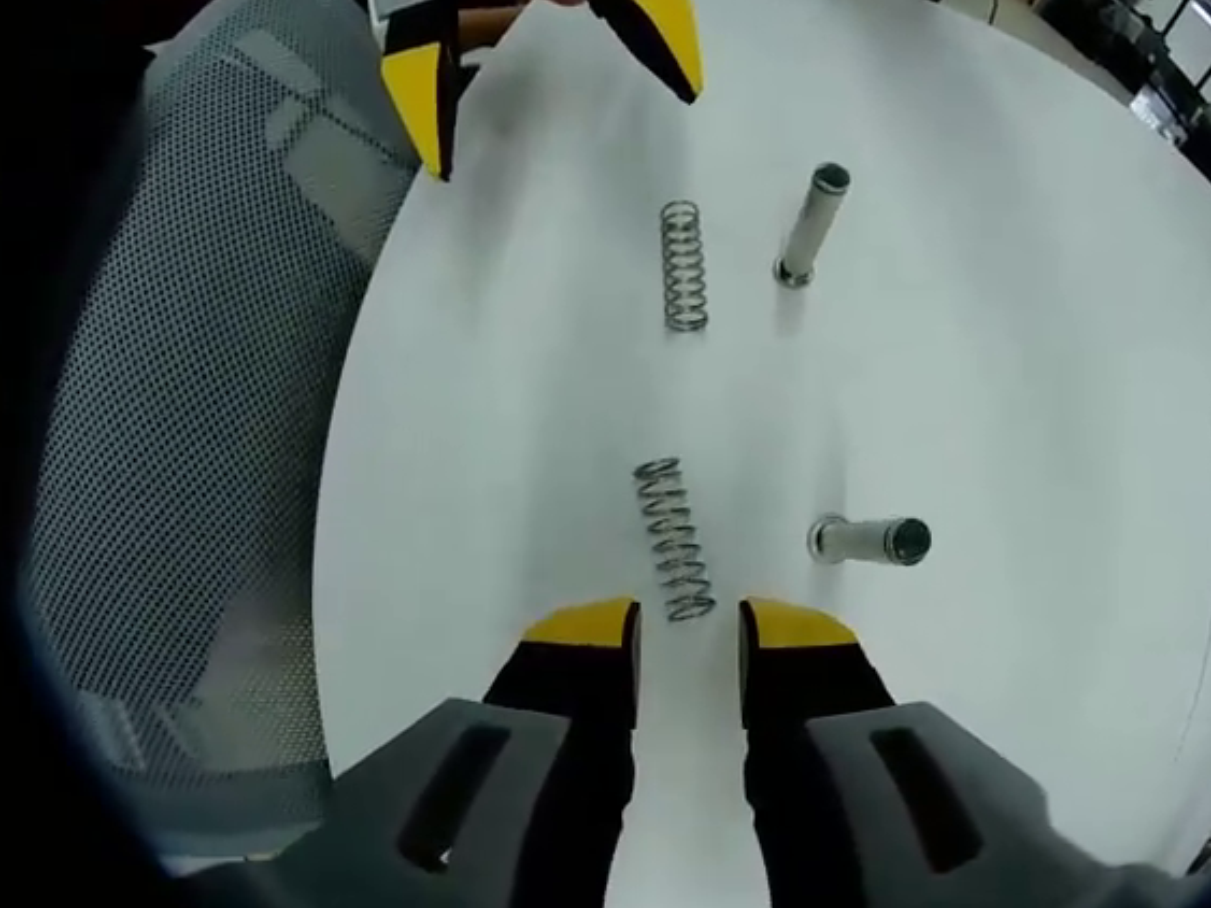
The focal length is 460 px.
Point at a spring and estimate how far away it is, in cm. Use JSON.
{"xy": [663, 493], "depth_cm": 14.7}
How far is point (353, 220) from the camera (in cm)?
19.6
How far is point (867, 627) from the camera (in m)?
0.133
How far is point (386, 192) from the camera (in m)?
0.212
